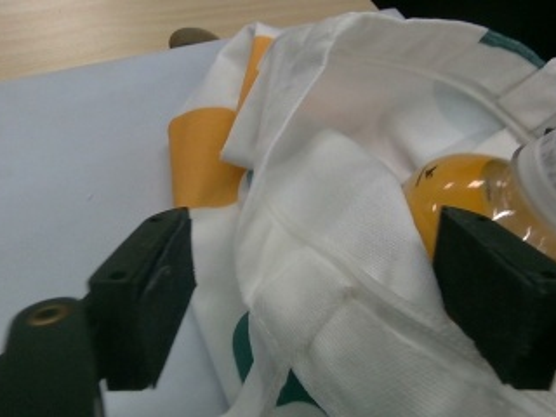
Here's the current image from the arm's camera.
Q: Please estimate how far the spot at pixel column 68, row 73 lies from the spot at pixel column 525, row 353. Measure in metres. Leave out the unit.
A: 0.279
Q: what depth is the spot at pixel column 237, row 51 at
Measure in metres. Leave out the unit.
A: 0.216
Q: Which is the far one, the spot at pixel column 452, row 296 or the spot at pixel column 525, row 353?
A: spot at pixel column 452, row 296
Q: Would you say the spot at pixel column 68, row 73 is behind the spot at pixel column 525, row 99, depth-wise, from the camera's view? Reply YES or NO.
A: YES.
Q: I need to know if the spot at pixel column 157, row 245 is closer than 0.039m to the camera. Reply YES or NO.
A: NO.
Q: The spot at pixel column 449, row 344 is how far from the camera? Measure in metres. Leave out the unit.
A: 0.086
